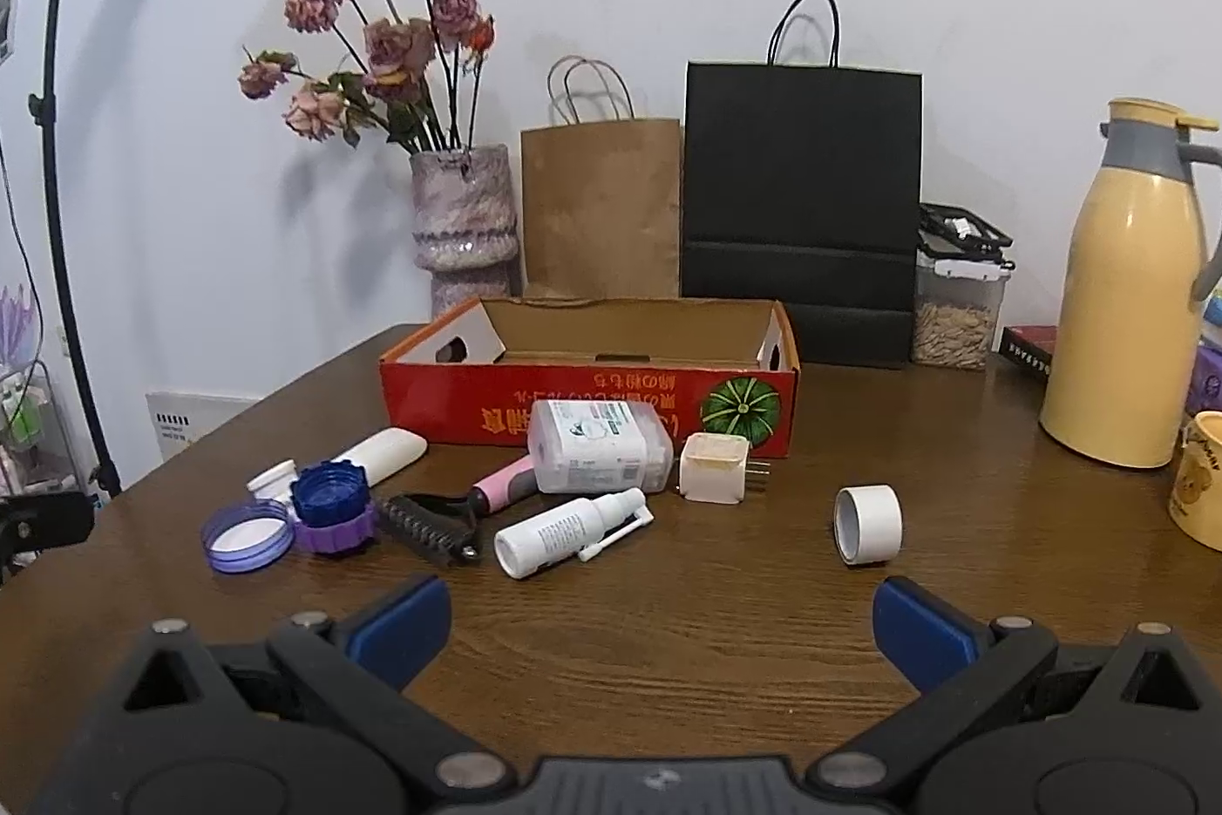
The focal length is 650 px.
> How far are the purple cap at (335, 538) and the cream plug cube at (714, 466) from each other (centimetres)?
Estimated: 24.4 cm.
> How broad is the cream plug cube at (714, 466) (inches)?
It measures about 1.7 in.
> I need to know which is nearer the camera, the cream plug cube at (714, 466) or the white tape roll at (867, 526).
The nearer one is the white tape roll.
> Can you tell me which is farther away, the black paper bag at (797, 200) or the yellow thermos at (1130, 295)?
The black paper bag, I'd say.
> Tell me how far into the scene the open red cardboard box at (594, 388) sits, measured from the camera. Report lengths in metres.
About 0.478 m.
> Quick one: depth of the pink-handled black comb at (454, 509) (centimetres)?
It's roughly 39.4 cm from the lens.
